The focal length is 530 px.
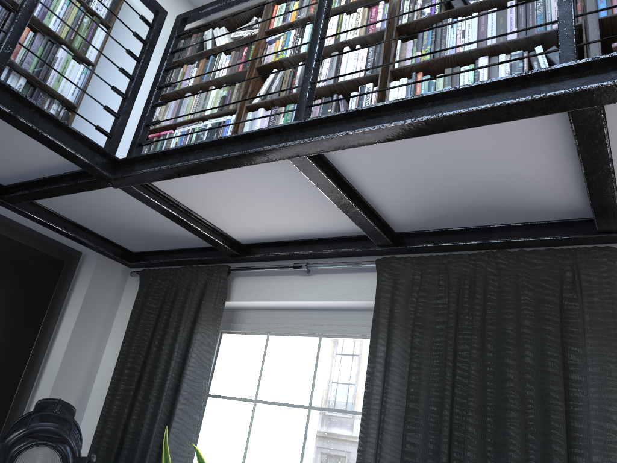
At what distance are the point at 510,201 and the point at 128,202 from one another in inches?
69.0

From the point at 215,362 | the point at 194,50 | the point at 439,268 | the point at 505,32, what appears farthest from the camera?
the point at 194,50

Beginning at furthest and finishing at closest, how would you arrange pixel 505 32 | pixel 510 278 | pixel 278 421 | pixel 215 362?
pixel 215 362
pixel 278 421
pixel 505 32
pixel 510 278

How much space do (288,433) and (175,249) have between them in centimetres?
125

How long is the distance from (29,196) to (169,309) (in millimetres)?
908

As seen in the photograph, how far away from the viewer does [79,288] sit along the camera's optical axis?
125 inches

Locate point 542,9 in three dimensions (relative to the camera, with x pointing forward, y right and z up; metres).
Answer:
(2.34, 1.03, 0.88)

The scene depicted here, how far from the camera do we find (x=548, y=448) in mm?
1714

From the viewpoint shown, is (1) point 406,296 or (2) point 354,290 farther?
(2) point 354,290

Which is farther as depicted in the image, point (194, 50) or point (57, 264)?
point (194, 50)

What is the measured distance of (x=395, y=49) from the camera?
2.70 metres

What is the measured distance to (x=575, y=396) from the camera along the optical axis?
5.89 ft

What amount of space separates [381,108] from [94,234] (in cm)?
217

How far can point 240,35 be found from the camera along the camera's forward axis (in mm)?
3478

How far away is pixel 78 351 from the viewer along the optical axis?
304 centimetres

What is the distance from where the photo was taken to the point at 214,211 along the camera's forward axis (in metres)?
2.55

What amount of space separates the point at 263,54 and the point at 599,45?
1.86 metres

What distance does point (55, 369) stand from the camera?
2.95 metres

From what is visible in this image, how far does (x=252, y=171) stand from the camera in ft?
6.97

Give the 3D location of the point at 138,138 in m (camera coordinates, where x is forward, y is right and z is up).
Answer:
(2.28, -0.73, 0.30)

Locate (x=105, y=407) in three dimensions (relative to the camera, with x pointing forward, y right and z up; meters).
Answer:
(2.80, -1.06, -1.03)

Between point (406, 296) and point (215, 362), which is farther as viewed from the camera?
point (215, 362)

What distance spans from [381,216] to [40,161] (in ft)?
4.99
